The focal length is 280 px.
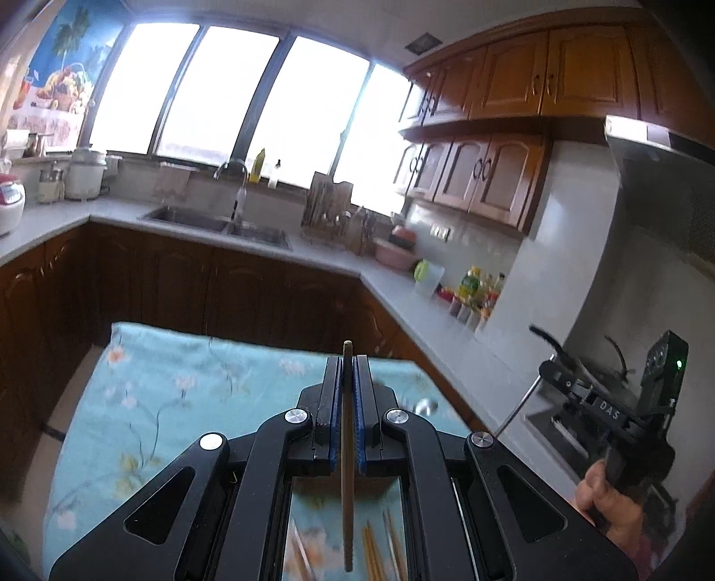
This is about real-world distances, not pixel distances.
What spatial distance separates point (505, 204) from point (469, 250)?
529mm

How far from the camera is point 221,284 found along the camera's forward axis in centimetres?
119.9

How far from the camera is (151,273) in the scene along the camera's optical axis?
41.92 inches

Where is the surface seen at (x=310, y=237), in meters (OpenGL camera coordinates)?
(-0.212, 0.352, -1.707)

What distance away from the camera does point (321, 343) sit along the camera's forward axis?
1.485m

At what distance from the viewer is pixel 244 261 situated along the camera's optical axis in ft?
3.907

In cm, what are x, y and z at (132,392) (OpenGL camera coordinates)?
(-35.8, -16.7, -34.2)

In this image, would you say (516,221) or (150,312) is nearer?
(516,221)

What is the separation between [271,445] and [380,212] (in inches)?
82.62

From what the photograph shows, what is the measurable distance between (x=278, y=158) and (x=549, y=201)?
5.062ft

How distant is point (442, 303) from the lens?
1325 millimetres

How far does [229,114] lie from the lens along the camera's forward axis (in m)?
1.466

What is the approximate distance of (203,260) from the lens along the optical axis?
112.7 cm

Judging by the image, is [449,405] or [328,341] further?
[328,341]

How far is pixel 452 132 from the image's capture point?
3.976ft

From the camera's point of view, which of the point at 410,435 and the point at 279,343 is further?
the point at 279,343

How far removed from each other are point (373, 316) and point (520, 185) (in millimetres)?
819
